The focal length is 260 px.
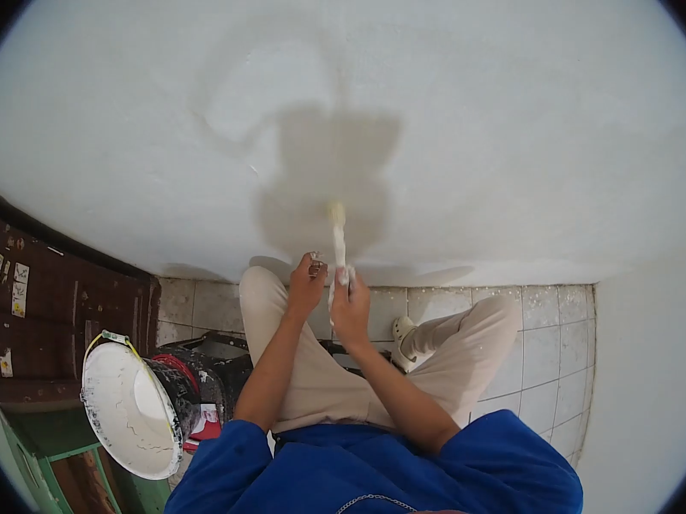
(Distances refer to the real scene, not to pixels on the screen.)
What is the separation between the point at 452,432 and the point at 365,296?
25.8 centimetres

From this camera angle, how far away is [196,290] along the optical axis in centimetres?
103.5

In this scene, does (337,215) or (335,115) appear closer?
(335,115)

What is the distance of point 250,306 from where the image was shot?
52.7cm

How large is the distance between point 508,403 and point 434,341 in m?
0.708

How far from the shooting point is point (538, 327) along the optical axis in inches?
41.21

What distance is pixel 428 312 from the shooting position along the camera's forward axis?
3.415 ft

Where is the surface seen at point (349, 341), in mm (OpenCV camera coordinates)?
(10, 125, 375)

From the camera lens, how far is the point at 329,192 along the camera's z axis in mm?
355

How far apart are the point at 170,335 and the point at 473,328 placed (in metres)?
1.194

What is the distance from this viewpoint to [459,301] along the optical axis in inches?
42.20

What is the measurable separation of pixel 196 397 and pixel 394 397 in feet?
1.517

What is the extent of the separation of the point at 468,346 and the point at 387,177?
1.234ft

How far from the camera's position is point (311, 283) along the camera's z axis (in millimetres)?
507

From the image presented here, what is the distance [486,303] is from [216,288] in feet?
3.331

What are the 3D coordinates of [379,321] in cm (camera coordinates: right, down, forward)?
(14.7, 26.1, 103.3)

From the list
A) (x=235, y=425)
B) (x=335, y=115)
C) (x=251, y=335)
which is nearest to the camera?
(x=335, y=115)

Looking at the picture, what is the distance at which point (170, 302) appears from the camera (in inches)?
40.03

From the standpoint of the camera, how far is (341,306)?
0.371 meters

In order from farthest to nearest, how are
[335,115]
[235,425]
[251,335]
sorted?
[251,335]
[235,425]
[335,115]

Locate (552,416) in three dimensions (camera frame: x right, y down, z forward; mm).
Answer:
(1128, 870, 877)

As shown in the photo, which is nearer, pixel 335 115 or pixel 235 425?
pixel 335 115
